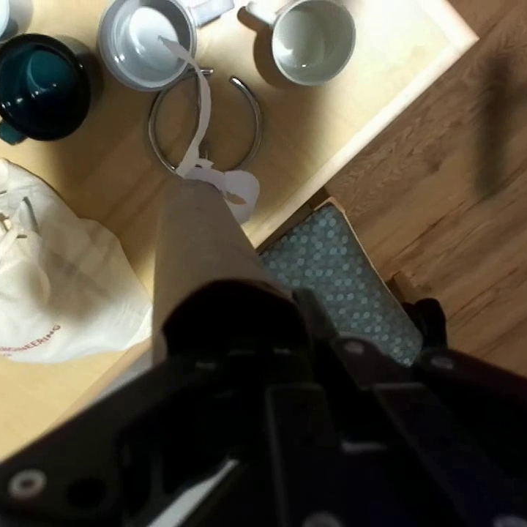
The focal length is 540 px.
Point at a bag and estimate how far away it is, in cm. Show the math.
Position in the image: (28, 277)
Edge pixels: (9, 358), (50, 186)
Size in pixels = √((50 − 9)² + (358 − 186)²) = 177 px
Actual size ≈ 21.0 cm
Distance from the camera = focal length × actual size ÷ size in pixels = 540 × 21.0 ÷ 177 = 64.1 cm
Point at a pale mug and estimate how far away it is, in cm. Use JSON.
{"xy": [313, 40], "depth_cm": 53.8}
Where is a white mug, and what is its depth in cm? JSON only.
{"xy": [146, 45], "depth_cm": 55.2}
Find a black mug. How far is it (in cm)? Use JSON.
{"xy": [42, 86], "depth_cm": 61.5}
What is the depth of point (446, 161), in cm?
137.4
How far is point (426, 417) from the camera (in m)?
0.095
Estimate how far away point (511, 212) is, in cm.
142.0
